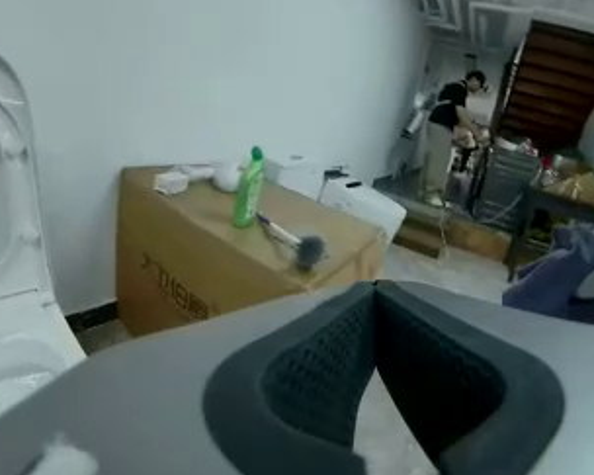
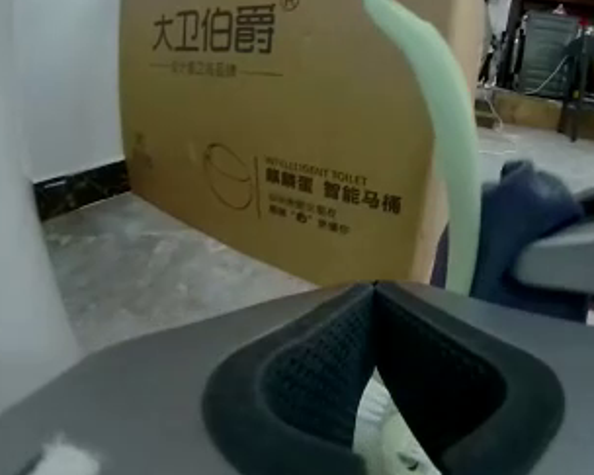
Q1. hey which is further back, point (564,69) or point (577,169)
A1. point (564,69)

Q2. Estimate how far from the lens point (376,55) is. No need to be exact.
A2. roughly 1 foot

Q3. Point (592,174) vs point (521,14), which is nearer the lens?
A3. point (592,174)

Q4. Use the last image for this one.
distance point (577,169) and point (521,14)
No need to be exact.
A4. roughly 11 feet

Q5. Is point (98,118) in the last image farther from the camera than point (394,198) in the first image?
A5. no

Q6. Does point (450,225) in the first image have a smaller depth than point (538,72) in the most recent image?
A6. no

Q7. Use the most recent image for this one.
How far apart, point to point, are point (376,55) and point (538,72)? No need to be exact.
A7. roughly 9 feet

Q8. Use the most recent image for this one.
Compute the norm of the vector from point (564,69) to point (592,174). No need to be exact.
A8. roughly 5 feet

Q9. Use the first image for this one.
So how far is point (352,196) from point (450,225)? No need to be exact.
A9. roughly 4 feet

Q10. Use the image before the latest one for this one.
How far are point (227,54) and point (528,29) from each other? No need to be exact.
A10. roughly 11 feet

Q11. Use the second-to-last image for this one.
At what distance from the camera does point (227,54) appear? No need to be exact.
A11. roughly 4 feet

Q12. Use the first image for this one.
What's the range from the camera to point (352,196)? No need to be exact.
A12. roughly 7 feet

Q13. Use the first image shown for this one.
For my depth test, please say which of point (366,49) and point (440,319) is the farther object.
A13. point (366,49)

